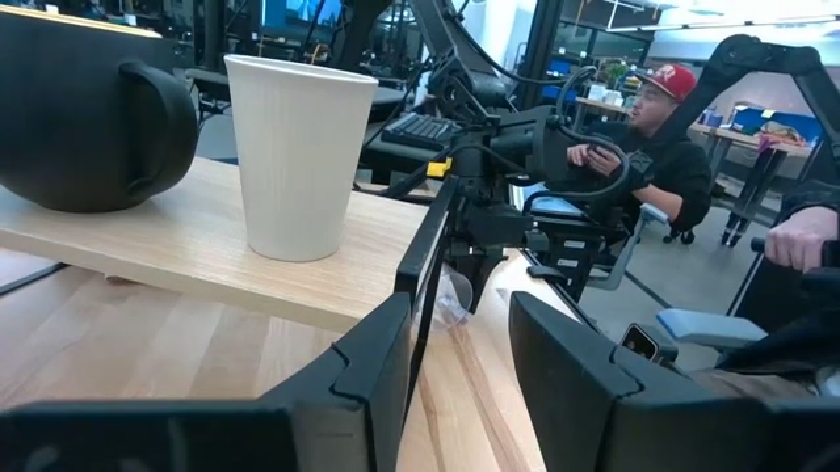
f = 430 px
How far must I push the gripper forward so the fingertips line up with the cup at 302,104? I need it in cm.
It's 11.8 cm.
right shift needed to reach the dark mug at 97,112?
no
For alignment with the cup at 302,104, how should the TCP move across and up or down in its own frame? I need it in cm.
Move 6.9 cm left and 4.7 cm up.
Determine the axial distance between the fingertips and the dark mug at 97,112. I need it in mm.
Around 133 mm forward.
